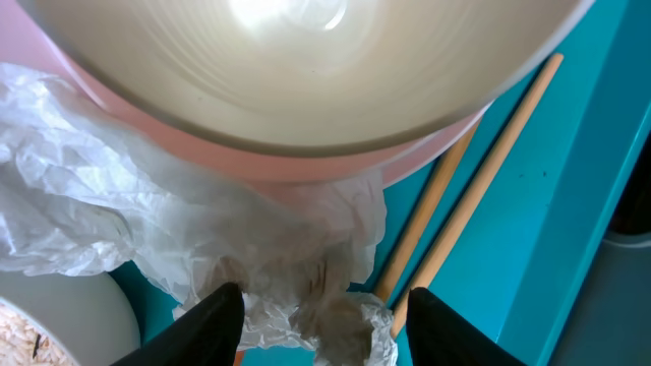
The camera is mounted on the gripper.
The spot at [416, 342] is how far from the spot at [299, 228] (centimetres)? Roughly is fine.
around 4 cm

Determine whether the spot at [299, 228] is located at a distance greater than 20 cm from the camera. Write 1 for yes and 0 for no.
0

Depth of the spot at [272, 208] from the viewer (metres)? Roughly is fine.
around 0.10 m

